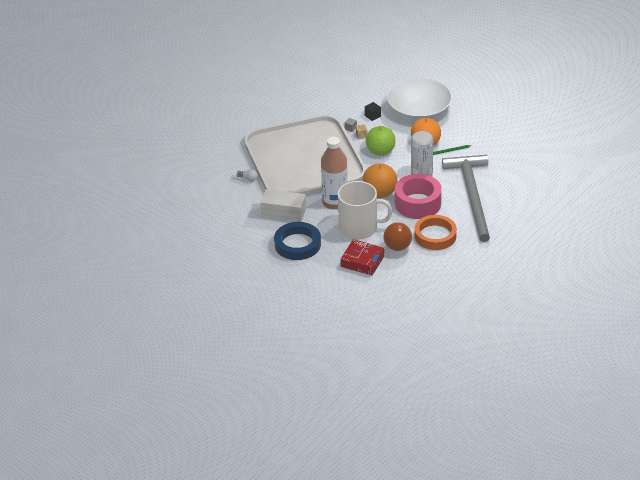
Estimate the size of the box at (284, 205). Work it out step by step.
Physical span ≈ 10.7 cm
Opposite edges: (260, 202), (305, 208)
Span in pixels = √((305 - 260)² + (208 - 202)²) = 45 px
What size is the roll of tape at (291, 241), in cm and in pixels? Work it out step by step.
Physical span ≈ 10.7 cm
Opposite edges: (274, 241), (320, 241)
Span in pixels = 320 - 274 = 46 px
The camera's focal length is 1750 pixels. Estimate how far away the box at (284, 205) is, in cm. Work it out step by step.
Depth = focal length · physical span / span in pixels = 1750 · 10.7 / 45 = 416.1 cm
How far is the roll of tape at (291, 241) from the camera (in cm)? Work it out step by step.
Depth = focal length · physical span / span in pixels = 1750 · 10.7 / 46 = 407.1 cm
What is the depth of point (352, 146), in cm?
433.6
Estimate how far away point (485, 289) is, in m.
3.957
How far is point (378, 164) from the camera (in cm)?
418.5
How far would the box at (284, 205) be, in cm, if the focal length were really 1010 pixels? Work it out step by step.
Depth = focal length · physical span / span in pixels = 1010 · 10.7 / 45 = 240.2 cm
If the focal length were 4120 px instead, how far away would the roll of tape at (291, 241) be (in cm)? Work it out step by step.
Depth = focal length · physical span / span in pixels = 4120 · 10.7 / 46 = 958.3 cm
